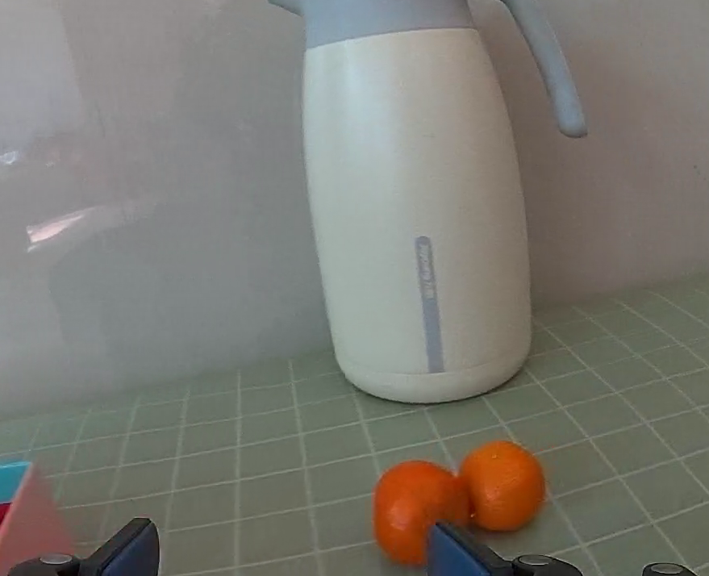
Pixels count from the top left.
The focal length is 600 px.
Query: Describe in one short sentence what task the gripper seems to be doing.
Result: It seems to be reaching for the orange fruits, perhaps to pick one up.
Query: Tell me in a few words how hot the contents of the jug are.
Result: Can't tell from the photo.
Query: How much extra depth does point 148,314 have over the white jug at 416,182?
Result: approx. 12.4 cm
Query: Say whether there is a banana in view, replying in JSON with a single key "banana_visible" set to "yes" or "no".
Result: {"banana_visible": "no"}
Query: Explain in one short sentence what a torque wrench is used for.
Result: A torque wrench is used to tighten a bolt or nut to a specific torque.
